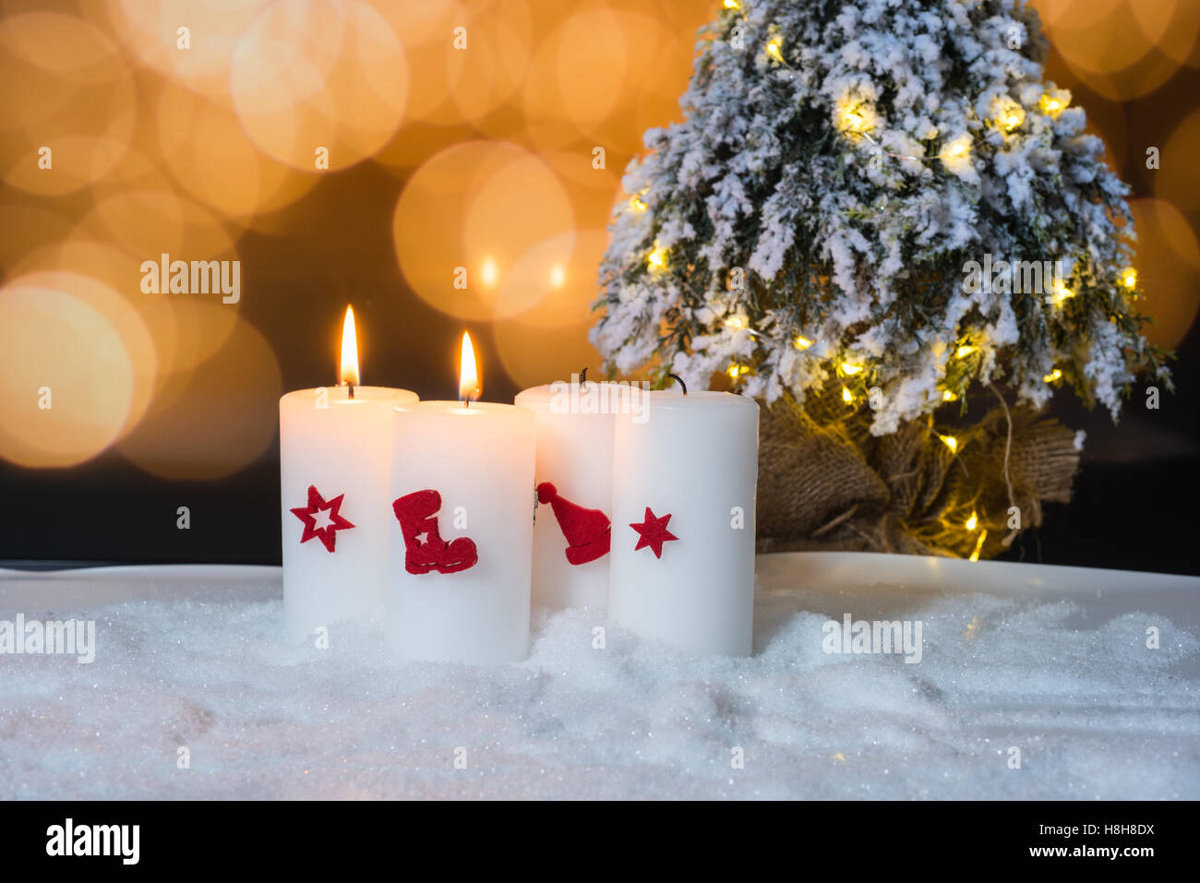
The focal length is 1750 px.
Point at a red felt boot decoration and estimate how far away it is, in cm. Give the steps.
Pixel: (432, 543)
Edges: (401, 496), (456, 572)
Apparent size = √((456 − 401)² + (572 − 496)²) = 94 px
Real size ≈ 3.6 cm
Depth = focal length × real size ÷ apparent size = 1750 × 3.6 ÷ 94 = 67.0 cm
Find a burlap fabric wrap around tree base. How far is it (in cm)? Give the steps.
Pixel: (904, 480)
Edges: (760, 483), (1074, 472)
Apparent size = √((1074 − 760)² + (483 − 472)²) = 314 px
Real size ≈ 18.0 cm
Depth = focal length × real size ÷ apparent size = 1750 × 18.0 ÷ 314 = 100.3 cm
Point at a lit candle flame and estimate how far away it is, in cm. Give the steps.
Pixel: (349, 351)
Edges: (348, 307), (351, 386)
Apparent size = √((351 − 348)² + (386 − 307)²) = 79 px
Real size ≈ 3.4 cm
Depth = focal length × real size ÷ apparent size = 1750 × 3.4 ÷ 79 = 75.3 cm
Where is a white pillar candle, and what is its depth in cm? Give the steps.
Pixel: (461, 532)
Edges: (459, 660), (468, 343)
Apparent size = √((468 − 459)² + (660 − 343)²) = 317 px
Real size ≈ 12.4 cm
Depth = focal length × real size ÷ apparent size = 1750 × 12.4 ÷ 317 = 68.5 cm
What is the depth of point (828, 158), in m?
0.84
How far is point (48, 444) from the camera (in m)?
1.20
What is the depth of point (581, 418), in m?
0.72
